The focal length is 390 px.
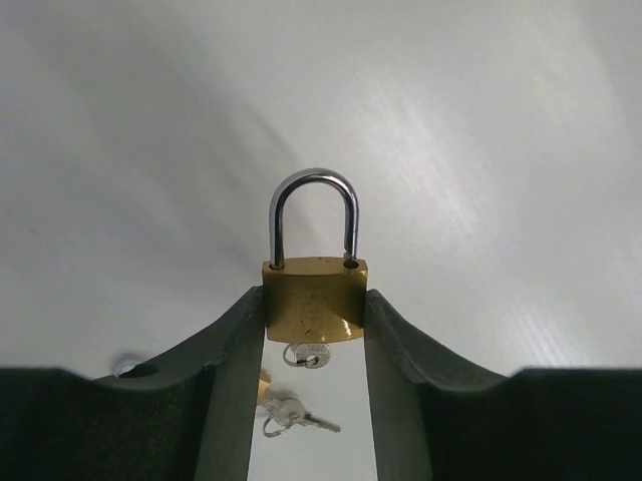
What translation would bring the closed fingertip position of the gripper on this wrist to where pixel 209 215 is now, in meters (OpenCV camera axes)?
(-0.053, -0.034, 0.043)

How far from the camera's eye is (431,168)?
0.193 meters

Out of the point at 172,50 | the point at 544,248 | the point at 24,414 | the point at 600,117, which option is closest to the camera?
the point at 24,414

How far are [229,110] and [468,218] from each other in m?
0.131

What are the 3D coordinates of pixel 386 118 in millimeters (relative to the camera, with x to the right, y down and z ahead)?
(30, -60, 183)

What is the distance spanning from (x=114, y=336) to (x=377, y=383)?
0.567ft

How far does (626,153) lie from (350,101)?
14.7 cm

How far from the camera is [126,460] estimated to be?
0.045 m

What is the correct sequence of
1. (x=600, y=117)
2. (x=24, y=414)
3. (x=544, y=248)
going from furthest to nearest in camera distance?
(x=544, y=248), (x=600, y=117), (x=24, y=414)

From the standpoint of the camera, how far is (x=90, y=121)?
173 mm

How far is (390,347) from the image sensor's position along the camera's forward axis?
8.7cm

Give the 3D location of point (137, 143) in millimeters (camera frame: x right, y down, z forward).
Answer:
(-85, -47, 178)

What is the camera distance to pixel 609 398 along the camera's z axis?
3.2 cm

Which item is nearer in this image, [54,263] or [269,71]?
[269,71]

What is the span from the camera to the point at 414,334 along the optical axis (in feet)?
0.321

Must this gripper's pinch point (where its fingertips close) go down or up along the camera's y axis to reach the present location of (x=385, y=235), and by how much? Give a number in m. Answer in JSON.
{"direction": "up", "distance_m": 0.024}

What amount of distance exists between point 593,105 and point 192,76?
191 mm

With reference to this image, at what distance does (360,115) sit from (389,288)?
0.092 m

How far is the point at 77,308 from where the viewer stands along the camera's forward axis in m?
0.205

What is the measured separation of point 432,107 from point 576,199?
0.095m

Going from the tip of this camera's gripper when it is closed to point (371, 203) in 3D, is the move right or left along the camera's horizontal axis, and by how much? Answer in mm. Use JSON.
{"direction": "right", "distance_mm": 28}

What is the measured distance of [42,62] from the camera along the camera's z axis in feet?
0.535

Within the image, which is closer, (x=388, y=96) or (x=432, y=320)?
(x=388, y=96)

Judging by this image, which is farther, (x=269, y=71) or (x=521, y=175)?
(x=521, y=175)

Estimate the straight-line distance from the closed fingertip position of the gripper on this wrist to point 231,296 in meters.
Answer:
0.076

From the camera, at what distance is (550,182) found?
20.1 centimetres

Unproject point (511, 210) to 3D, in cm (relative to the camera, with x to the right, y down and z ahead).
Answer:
(9.9, -1.9, 20.5)
